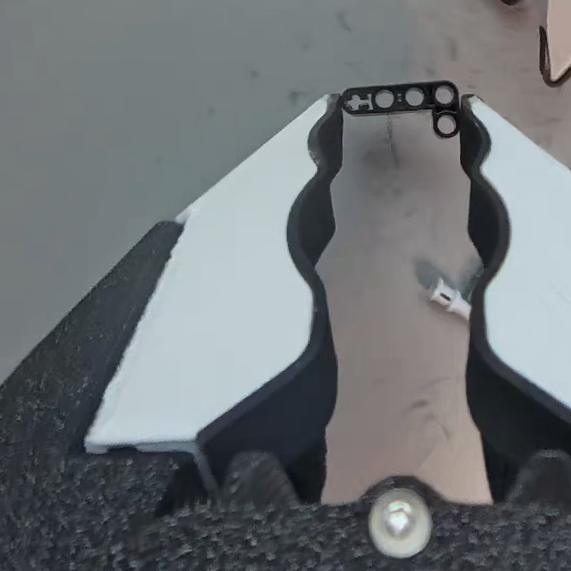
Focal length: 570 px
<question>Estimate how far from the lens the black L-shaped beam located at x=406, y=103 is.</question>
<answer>13.9 centimetres</answer>
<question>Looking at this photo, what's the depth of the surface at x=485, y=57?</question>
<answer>15.8 centimetres</answer>
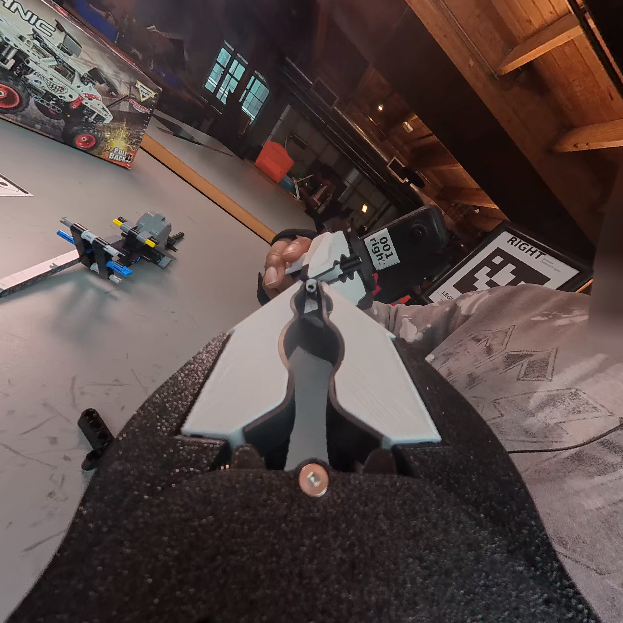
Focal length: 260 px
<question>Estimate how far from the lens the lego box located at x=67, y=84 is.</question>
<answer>33.9 centimetres</answer>
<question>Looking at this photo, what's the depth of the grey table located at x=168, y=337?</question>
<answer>24.2 centimetres</answer>
